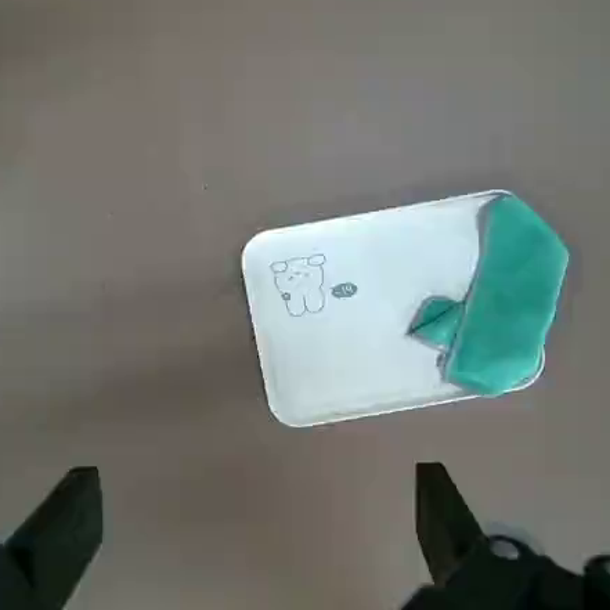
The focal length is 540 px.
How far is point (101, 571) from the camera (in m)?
0.63
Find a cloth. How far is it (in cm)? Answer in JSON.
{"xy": [505, 293], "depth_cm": 56.0}
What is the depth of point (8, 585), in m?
0.08
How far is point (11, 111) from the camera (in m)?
0.56
